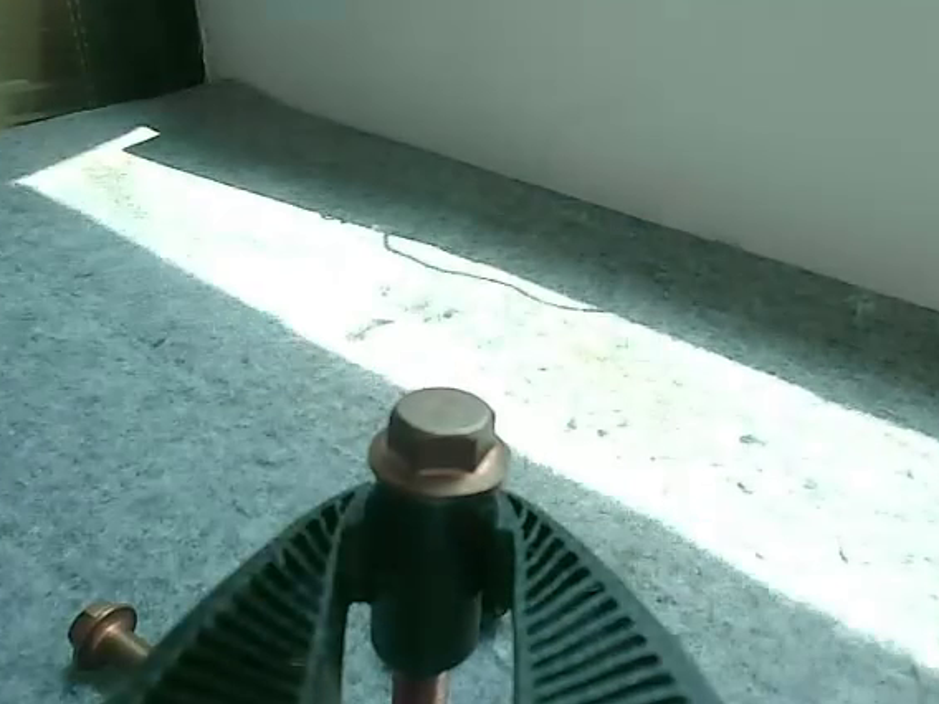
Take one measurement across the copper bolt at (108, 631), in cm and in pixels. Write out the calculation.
Real size: about 1.7 cm
Edge pixels: (107, 603), (110, 664)
Apparent size = sqrt((110 - 107)^2 + (664 - 603)^2) = 61 px
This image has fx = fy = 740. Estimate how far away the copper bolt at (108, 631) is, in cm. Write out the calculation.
Depth = focal length * real size / apparent size = 740 * 1.7 / 61 = 20.6 cm
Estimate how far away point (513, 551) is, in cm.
10.9
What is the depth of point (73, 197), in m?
0.50
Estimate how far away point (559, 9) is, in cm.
47.9
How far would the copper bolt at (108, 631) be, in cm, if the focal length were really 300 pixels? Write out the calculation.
Depth = focal length * real size / apparent size = 300 * 1.7 / 61 = 8.4 cm
